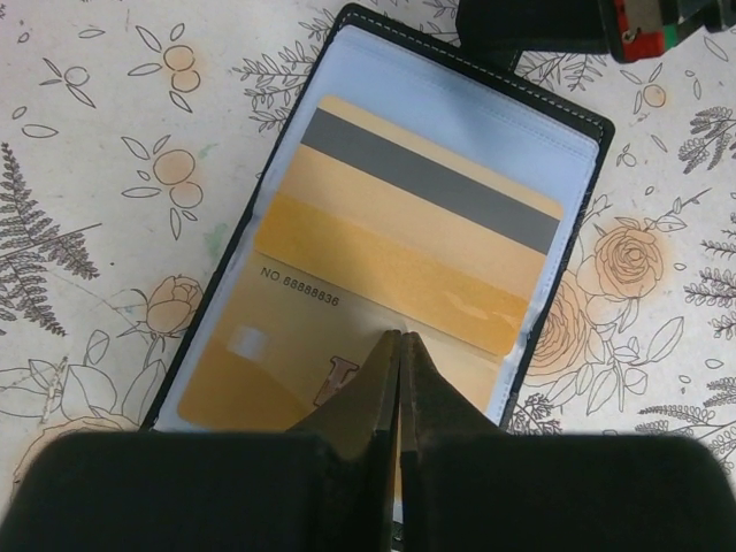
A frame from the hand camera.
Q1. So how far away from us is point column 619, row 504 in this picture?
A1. 2.9 cm

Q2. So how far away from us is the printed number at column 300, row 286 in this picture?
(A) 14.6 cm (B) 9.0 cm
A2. (A) 14.6 cm

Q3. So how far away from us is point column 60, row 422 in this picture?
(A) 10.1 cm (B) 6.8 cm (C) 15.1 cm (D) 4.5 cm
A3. (C) 15.1 cm

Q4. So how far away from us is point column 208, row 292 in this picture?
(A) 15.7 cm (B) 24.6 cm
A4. (A) 15.7 cm

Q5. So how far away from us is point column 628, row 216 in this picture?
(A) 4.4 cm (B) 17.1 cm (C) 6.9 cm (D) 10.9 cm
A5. (B) 17.1 cm

